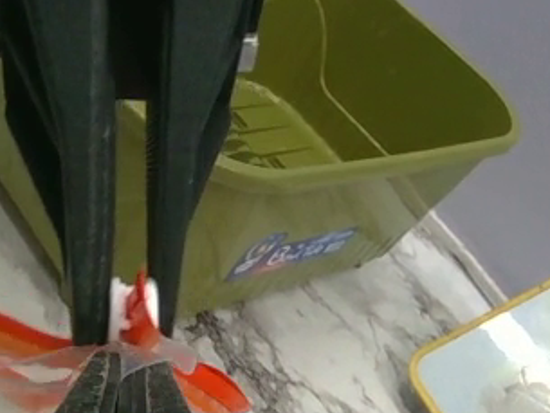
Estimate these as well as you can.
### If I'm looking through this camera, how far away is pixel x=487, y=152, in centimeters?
About 58 centimeters from the camera.

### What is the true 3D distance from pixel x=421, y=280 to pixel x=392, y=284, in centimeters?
It comes to 4 centimeters.

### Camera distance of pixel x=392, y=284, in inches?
Somewhere near 28 inches.

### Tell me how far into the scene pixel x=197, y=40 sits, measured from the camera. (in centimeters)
15 centimeters.

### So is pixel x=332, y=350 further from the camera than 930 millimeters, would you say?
No

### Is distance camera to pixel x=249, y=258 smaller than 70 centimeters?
Yes

